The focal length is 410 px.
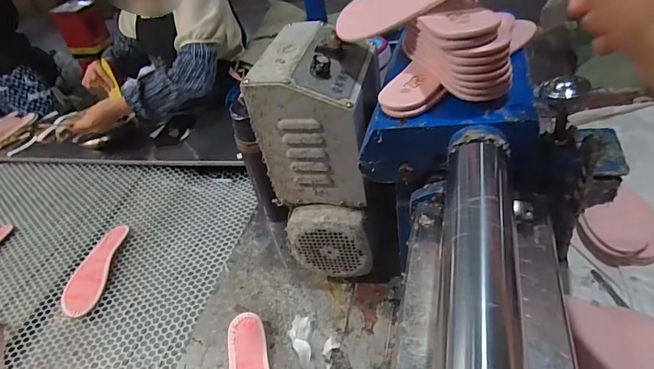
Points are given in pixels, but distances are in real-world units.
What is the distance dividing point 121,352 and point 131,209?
1.304 ft

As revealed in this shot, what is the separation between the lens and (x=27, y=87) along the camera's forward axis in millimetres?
1610

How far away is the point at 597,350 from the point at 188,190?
0.90 meters

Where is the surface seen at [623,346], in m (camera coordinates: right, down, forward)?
(0.364, 0.198, 0.498)

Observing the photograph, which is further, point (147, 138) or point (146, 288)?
point (147, 138)

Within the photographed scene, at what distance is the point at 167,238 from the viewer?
3.027 feet

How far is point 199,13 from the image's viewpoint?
1100 millimetres

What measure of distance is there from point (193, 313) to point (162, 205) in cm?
35.8

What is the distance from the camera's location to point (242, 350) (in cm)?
61.7

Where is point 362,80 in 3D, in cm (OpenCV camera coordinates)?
(4.6, -13.6, 53.5)

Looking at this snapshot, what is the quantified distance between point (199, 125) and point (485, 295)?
129.9 centimetres

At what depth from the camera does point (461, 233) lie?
313 mm

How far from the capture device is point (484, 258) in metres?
0.29

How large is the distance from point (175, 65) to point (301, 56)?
64.0cm

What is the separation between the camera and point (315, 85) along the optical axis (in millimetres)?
496

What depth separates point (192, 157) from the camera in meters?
1.45

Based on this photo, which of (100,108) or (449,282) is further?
(100,108)

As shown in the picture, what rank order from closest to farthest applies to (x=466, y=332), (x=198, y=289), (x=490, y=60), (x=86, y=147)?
(x=466, y=332)
(x=490, y=60)
(x=198, y=289)
(x=86, y=147)

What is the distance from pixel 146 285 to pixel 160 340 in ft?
0.47

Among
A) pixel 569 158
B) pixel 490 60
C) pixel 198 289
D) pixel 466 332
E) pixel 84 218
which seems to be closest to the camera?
pixel 466 332

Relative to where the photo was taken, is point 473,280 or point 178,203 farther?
point 178,203

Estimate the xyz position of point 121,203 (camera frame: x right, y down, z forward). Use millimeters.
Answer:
(-524, 48, 1038)

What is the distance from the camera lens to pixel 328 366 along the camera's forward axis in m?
0.59
